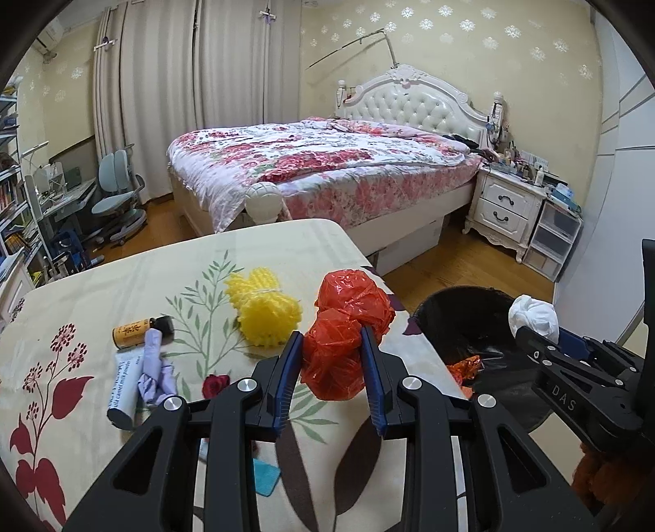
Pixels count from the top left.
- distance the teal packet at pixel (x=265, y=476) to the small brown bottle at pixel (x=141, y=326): 18 centimeters.
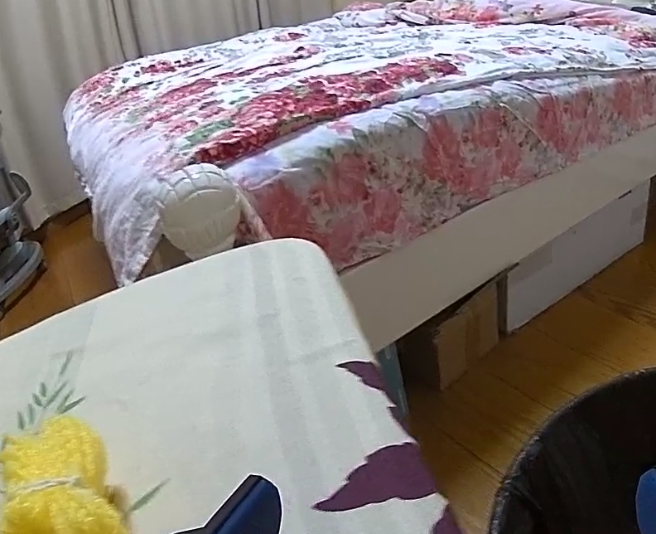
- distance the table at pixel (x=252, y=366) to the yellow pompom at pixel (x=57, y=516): 13 centimeters.
